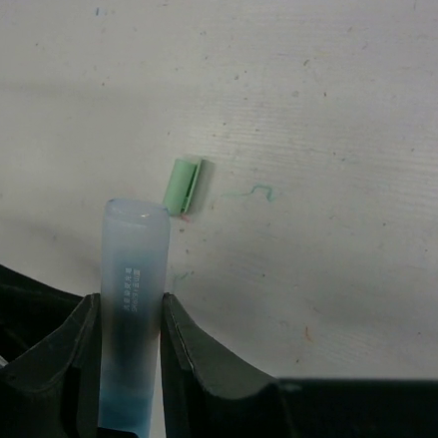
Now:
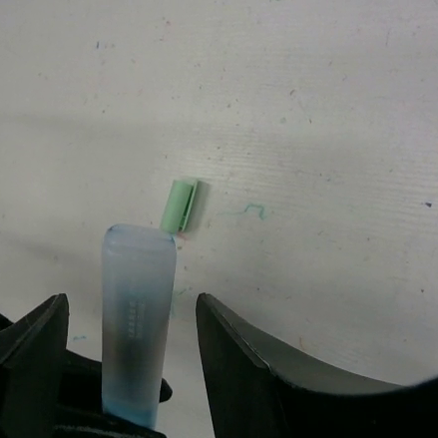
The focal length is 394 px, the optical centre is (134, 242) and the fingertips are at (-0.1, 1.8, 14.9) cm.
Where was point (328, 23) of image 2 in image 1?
out of view
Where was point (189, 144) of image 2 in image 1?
[193, 119]
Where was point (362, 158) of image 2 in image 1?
[381, 135]
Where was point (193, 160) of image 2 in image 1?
[197, 137]
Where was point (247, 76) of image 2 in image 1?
[258, 44]
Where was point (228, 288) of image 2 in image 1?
[232, 274]
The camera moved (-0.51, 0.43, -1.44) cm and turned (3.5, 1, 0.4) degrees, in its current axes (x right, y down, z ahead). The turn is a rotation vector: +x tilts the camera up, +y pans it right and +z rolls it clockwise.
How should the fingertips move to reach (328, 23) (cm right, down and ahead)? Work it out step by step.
Same point in image 1: out of view, so can't triangulate
Estimated depth ~ 24.7 cm
Right of the camera ~ 12.4 cm
Down from the camera ~ -14.0 cm
Offset = (right, down, depth) - fingertips = (12.4, -14.0, 24.7) - (-0.1, 1.8, 14.9) = (12.5, -15.8, 9.8) cm
Between the fingers? no
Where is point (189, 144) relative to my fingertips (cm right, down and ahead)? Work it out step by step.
Same point in image 1: (193, 119)
Lens distortion: small
With the camera's turn undone = (193, 119) rotated by (-3.5, -1, -0.4) degrees = (184, 145)
Disparity in x = 184 - 189 = -5 px, too small to triangulate
Estimated depth ~ 30.2 cm
Right of the camera = (x - centre x) * depth / focal length = (189 - 134) * 30.2 / 394 = 4.2 cm
Down from the camera = (y - centre y) * depth / focal length = (144 - 242) * 30.2 / 394 = -7.5 cm
Offset = (right, down, depth) - fingertips = (4.2, -7.5, 30.2) - (-0.1, 1.8, 14.9) = (4.3, -9.3, 15.3) cm
Between the fingers? no
